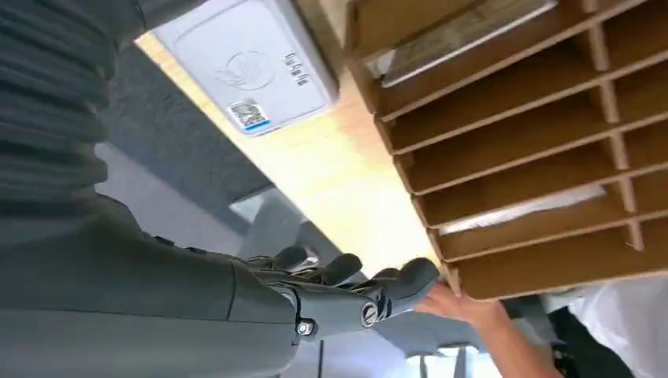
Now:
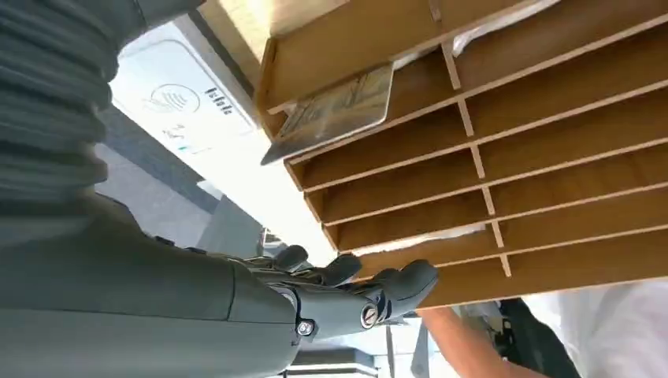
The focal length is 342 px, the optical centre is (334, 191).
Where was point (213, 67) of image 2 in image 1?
[294, 30]
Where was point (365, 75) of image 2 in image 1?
[481, 6]
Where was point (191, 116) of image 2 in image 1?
[264, 90]
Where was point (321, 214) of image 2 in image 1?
[411, 182]
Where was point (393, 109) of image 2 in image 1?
[505, 47]
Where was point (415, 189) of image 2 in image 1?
[524, 145]
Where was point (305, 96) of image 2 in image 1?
[405, 38]
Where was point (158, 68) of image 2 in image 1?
[237, 33]
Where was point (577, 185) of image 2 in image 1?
out of view
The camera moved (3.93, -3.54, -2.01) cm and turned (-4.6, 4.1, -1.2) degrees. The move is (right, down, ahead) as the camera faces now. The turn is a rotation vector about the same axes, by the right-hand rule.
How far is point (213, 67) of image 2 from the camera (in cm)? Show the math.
Same point in image 1: (294, 30)
Lens distortion: small
With the camera's turn undone = (294, 30) rotated by (4.6, -4.1, 1.2) degrees = (271, -8)
Shift in y = -8 - 67 = -75 px
Pixels from centre = -8 - 191 = -199 px
Depth = (focal length * move down - pixels from centre * move ahead) / shift = (342 * (-3.54) - (-199) * (-2.01)) / (-75) = (-1210.68 - 399.99) / (-75) = -1610.67 / (-75) = 21.5 cm
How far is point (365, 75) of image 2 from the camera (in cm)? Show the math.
Same point in image 1: (481, 6)
Lens distortion: small
With the camera's turn undone = (481, 6) rotated by (4.6, -4.1, 1.2) degrees = (463, -22)
Shift in x = 463 - 365 = 98 px
Pixels from centre = 463 - 334 = 129 px
Depth = (focal length * move right - pixels from centre * move ahead) / shift = (342 * 3.93 - 129 * (-2.01)) / 98 = (1344.06 - (-259.29)) / 98 = 1603.35 / 98 = 16.4 cm
